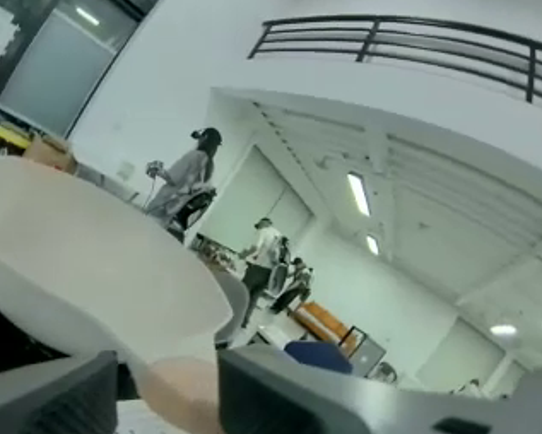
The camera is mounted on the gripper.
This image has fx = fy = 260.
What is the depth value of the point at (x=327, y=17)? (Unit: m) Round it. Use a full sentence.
The image puts the point at (x=327, y=17) at a depth of 2.7 meters.
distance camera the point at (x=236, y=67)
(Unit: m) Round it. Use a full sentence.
Measured from the camera, the point at (x=236, y=67) is 2.9 meters away.
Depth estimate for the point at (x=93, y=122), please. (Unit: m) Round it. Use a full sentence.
Relative to the camera, the point at (x=93, y=122) sits at a depth of 2.1 meters.
